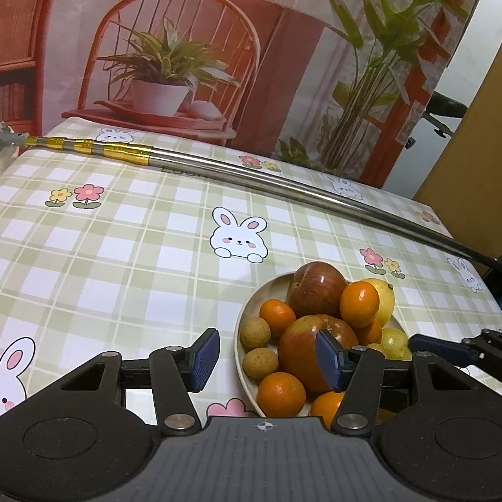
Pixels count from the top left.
What camera-frame translation would place the small brown fruit at pixel 256,334 exactly where the plate at pixel 243,314 is (left/right, up/down, forward/back)?
Left: 1.1 centimetres; up: 1.3 centimetres; forward: 1.5 centimetres

Is the small brown fruit at pixel 256,334 narrow enough for the fingers, given they open to 4.3 centimetres? (Y/N)
Y

To get the orange at pixel 281,393 onto the long metal pole at pixel 272,183, is the required image direction down or up?
Up

